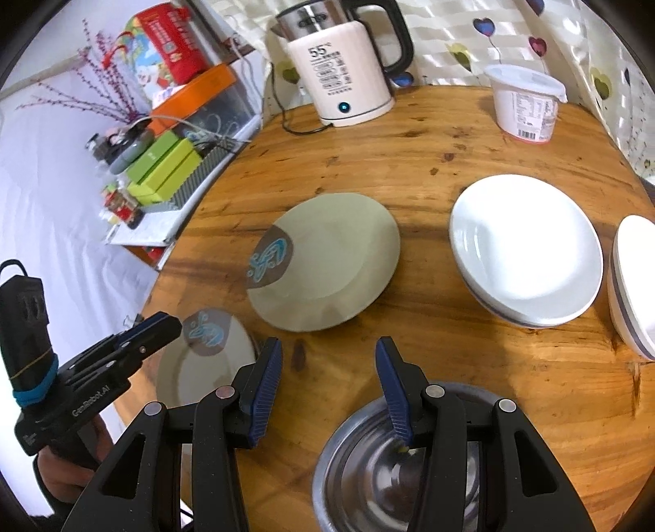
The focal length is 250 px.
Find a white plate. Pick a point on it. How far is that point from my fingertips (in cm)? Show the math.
Where the fingertips would meet: pixel (328, 347), depth ≈ 12.9 cm
White plate: pixel (326, 259), depth ≈ 23.3 cm
Ahead = object depth − fingertip depth = 23.3 − 12.9 = 10.4 cm
Right of the fingertips ≈ -0.1 cm
Down from the fingertips ≈ -5.3 cm
Total distance = √(ahead² + right² + down²) = √(10.4² + (-0.1)² + (-5.3)²) = 11.7 cm
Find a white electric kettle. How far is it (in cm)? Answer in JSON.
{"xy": [344, 95], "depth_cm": 32.3}
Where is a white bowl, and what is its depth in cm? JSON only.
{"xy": [526, 248], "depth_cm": 13.9}
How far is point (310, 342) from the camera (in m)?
0.21
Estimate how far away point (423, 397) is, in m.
0.07
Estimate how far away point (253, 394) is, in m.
0.08
